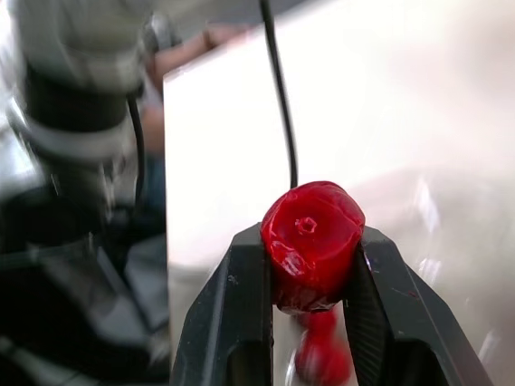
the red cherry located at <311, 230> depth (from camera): 7.6 cm
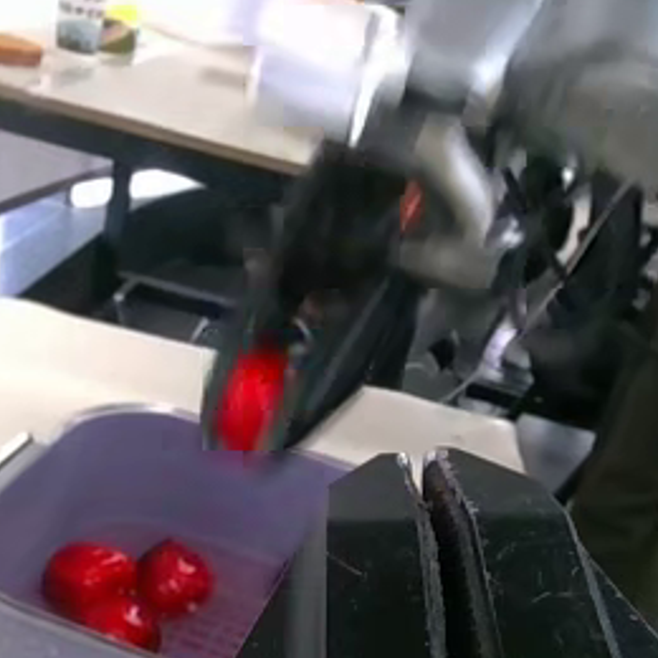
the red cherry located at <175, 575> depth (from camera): 37.8 cm
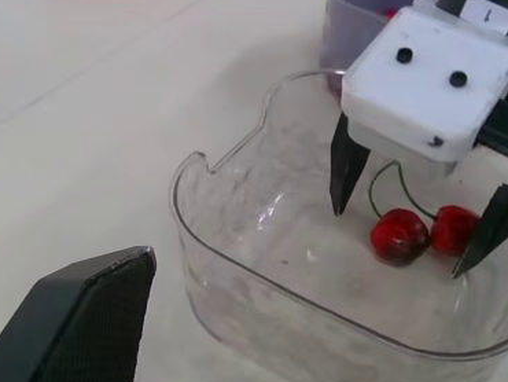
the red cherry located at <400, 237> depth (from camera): 27.9 cm
